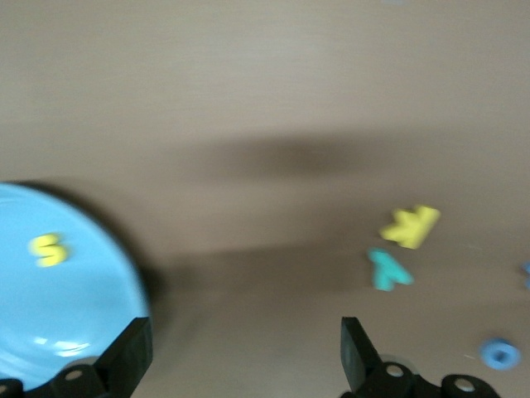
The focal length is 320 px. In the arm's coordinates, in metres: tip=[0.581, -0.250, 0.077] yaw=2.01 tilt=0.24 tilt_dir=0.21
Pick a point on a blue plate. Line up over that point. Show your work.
Blue plate: pixel (72, 292)
Spot straight below the gripper: (259, 250)
Error right in the image ≈ -0.146 m
Error up in the image ≈ -0.032 m
Image right, in the arm's axes = (cos(yaw), sin(yaw)) = (cos(2.01), sin(2.01)) = (-0.425, 0.905)
Image up, in the arm's axes = (-sin(yaw), cos(yaw)) = (-0.905, -0.425)
Move = error right * image right + error up * image up = -0.146 * (-0.425, 0.905) + (-0.032) * (-0.905, -0.425) = (0.091, -0.119) m
New position = tip + move = (0.581, -0.250) + (0.091, -0.119) = (0.672, -0.369) m
Distance to move = sqrt(0.091^2 + (-0.119)^2) = 0.150 m
Lined up before the move (within 0.02 m)? 0.150 >= 0.02, so no
